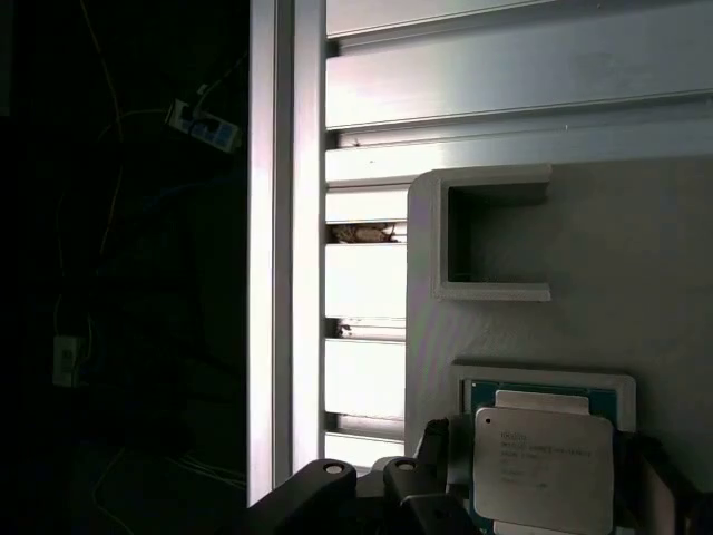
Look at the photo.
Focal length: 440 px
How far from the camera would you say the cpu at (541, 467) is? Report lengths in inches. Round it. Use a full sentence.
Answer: The cpu at (541, 467) appears at a camera distance of 5 in.
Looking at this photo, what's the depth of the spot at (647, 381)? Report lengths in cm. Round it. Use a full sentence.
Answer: From the viewpoint of this photo, the spot at (647, 381) is 13 cm away.
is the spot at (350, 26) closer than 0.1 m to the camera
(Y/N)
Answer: N
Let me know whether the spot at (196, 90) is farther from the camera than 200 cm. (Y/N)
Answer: N
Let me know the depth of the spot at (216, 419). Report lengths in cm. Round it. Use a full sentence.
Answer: The spot at (216, 419) sits 104 cm from the camera.
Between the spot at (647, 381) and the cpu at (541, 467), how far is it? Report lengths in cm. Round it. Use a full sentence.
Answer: From the cpu at (541, 467) to the spot at (647, 381) it is 4 cm.
